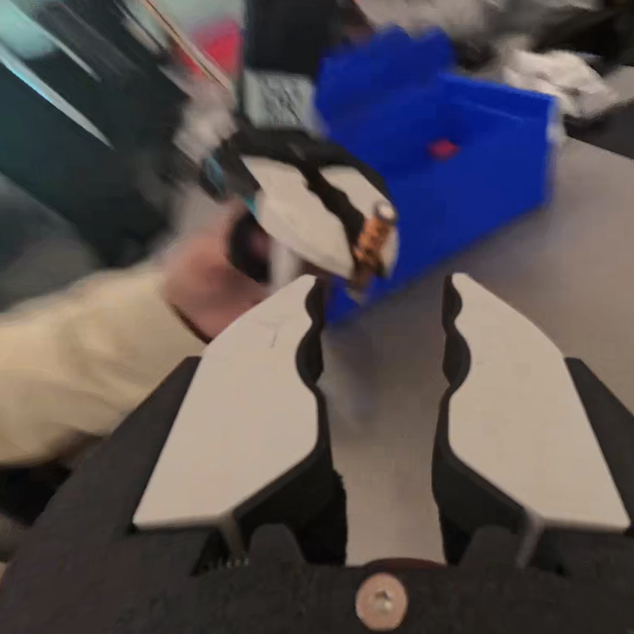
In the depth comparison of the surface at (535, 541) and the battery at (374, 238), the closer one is the surface at (535, 541).
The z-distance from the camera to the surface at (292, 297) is 114 millimeters.
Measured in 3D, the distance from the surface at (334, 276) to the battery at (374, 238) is 210 millimeters.
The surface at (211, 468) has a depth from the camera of 73 millimeters.
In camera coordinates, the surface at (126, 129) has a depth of 1982 millimeters.
